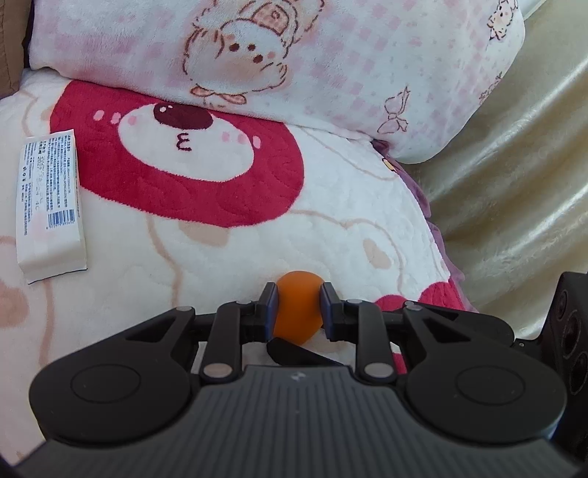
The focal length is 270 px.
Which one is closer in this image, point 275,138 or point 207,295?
point 207,295

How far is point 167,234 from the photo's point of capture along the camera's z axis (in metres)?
0.152

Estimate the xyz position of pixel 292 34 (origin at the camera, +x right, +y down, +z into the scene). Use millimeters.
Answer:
(-3, -160, 189)

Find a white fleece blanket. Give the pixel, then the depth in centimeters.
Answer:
(221, 257), 16.6 centimeters

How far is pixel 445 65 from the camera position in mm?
266

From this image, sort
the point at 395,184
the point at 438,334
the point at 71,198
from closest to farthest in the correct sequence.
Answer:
the point at 438,334 → the point at 71,198 → the point at 395,184

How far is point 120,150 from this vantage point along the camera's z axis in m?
0.154

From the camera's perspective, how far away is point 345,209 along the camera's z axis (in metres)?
0.254

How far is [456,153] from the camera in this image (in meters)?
0.544

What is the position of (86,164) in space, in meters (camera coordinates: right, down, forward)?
(-0.136, -0.040, 0.137)

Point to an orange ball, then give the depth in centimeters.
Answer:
(297, 313), 14.5 centimeters

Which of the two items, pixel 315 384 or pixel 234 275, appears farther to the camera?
pixel 234 275

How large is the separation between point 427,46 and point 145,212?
32.6 centimetres

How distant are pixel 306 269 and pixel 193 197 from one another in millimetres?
94

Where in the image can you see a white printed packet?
(50, 206)

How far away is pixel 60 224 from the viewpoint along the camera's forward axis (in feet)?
0.327

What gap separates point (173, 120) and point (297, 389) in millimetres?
207

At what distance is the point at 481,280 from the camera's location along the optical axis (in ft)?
1.630

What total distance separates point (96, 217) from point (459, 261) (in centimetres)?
64.7

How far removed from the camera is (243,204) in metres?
0.194
